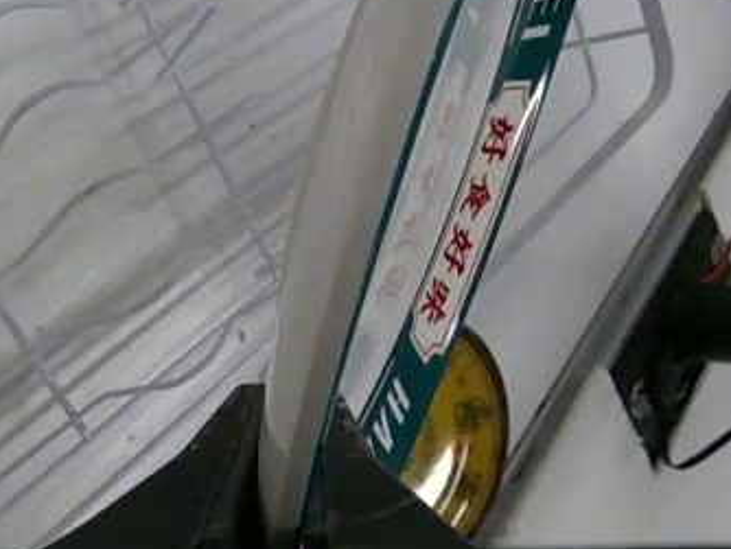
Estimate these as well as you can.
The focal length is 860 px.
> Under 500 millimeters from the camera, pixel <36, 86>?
yes
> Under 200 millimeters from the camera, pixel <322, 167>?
yes
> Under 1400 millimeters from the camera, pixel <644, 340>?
yes
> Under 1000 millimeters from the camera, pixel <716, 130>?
yes
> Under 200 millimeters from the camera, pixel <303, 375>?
yes
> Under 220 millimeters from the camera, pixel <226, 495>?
yes
